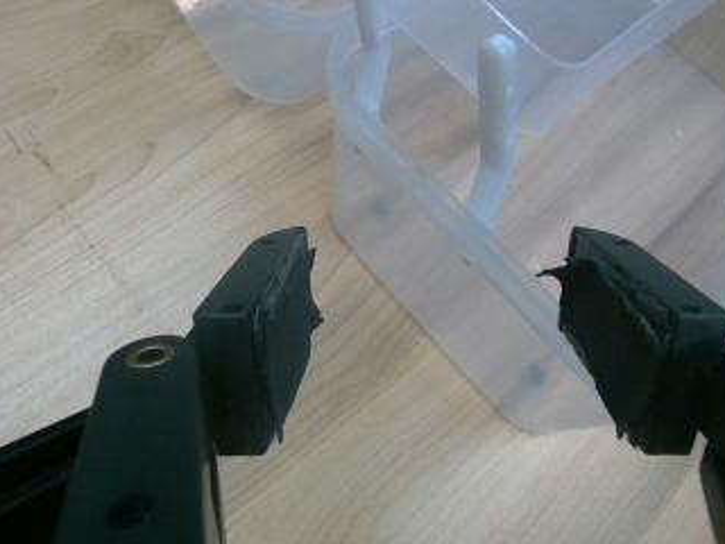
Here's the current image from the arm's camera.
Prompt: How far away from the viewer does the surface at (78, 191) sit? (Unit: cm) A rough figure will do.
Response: 26 centimetres

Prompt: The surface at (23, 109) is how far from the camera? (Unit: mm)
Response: 274 millimetres

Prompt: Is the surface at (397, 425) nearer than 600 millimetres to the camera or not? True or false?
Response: True

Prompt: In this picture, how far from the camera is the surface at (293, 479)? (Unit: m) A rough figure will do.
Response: 0.22 metres

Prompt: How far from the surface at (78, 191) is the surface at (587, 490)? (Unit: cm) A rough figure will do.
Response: 29 centimetres

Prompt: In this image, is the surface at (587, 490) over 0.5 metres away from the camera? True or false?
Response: False

